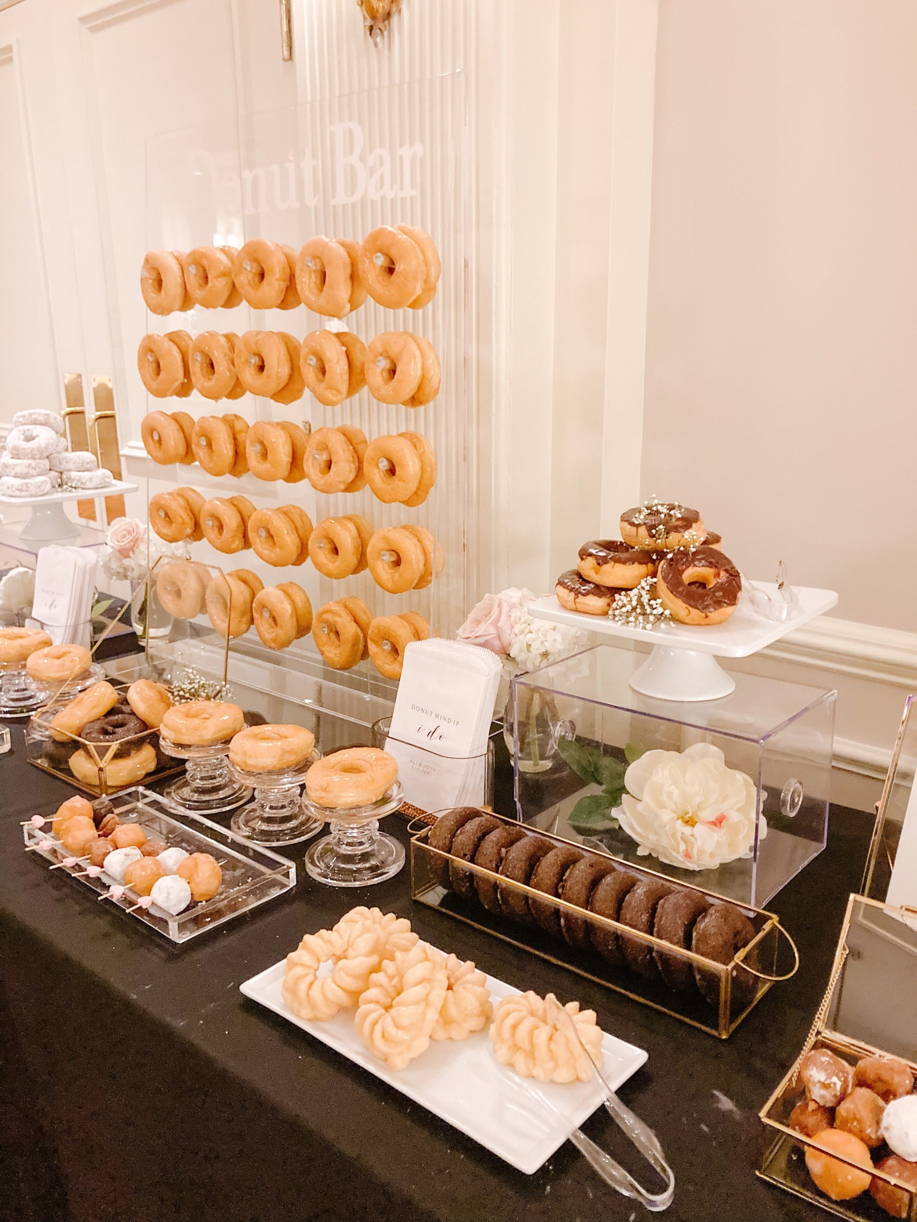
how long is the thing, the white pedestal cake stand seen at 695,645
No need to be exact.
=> 0.3 meters
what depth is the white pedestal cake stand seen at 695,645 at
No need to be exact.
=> 1.3 meters
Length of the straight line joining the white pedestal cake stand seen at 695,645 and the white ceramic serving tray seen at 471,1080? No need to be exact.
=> 0.5 meters
